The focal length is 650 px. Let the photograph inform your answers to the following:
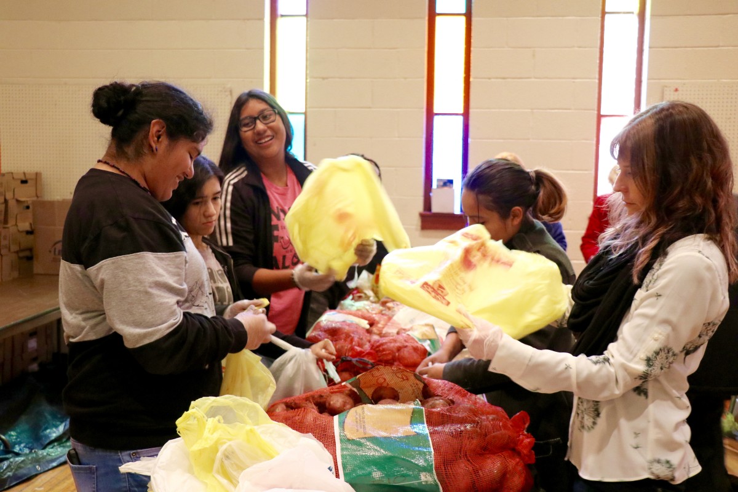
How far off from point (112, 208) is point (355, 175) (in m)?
0.79

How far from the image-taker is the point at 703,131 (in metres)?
1.27

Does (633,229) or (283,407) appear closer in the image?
(633,229)

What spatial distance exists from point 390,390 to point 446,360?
0.41 metres

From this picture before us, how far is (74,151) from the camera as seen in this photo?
4633 mm

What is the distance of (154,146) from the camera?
4.38 ft

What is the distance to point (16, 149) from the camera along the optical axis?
468 centimetres

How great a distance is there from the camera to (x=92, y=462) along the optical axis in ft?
4.51

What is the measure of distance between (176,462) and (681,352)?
39.5 inches

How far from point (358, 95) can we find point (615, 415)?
11.3 ft

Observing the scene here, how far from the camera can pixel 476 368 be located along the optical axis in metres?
1.74

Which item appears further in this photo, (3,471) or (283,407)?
(3,471)

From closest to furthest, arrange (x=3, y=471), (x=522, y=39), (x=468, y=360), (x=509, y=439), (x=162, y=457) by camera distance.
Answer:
(x=162, y=457) → (x=509, y=439) → (x=468, y=360) → (x=3, y=471) → (x=522, y=39)

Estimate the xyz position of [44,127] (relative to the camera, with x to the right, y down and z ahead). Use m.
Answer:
(-2.31, -0.84, 4.64)

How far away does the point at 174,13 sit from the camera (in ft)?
14.7

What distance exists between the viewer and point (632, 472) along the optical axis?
51.6 inches

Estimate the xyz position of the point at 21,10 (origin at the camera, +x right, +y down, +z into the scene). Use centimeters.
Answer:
(-244, -165, 455)

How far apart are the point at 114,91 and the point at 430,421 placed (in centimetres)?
99

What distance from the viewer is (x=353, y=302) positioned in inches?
121

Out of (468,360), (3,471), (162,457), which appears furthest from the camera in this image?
(3,471)

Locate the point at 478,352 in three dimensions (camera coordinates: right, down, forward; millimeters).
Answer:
(236, 229, 1403)

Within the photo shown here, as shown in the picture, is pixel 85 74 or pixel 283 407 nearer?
pixel 283 407

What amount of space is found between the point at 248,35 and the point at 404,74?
109 cm
